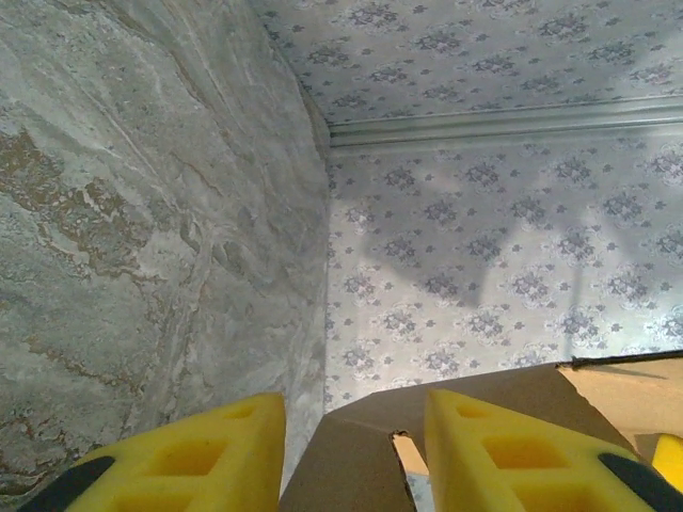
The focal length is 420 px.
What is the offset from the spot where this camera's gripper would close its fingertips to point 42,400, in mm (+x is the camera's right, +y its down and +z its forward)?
(-131, 26, 83)

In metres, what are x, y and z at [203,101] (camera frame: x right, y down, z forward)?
(-0.102, -0.110, 0.296)

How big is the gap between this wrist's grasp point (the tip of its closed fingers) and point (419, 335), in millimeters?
572

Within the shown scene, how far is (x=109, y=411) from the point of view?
21.2 centimetres

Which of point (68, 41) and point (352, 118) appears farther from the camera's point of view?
point (352, 118)

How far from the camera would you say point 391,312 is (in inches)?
26.07

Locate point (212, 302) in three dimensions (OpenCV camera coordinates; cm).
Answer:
(-9.8, 3.4, 30.7)

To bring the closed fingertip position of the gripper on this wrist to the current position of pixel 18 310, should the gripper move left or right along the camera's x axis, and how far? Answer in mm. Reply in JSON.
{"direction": "left", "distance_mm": 134}

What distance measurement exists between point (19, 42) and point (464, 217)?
1.903 ft

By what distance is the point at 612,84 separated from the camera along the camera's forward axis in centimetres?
54.7

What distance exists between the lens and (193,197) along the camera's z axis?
285 millimetres

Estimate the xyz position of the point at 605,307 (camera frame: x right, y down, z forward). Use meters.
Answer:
(0.369, 0.073, 0.592)

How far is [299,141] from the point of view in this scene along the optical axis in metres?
0.492

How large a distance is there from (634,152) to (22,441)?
2.428ft

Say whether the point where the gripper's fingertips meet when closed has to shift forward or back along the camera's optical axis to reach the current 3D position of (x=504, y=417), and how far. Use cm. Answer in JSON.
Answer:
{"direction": "back", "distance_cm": 1.8}

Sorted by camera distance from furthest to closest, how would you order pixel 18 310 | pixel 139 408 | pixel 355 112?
pixel 355 112 → pixel 139 408 → pixel 18 310

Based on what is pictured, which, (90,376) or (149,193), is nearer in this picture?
(90,376)

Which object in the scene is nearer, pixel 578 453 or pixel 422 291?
pixel 578 453

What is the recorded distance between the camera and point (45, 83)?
0.587ft

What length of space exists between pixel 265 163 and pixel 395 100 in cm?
29.1

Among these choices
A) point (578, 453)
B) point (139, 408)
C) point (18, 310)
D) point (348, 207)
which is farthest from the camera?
point (348, 207)

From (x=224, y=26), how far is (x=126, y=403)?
0.280 m

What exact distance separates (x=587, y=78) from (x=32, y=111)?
1.952ft

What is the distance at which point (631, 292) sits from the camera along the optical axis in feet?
1.922

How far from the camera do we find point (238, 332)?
345 mm

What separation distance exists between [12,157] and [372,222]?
551 mm

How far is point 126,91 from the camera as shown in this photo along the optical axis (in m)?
0.225
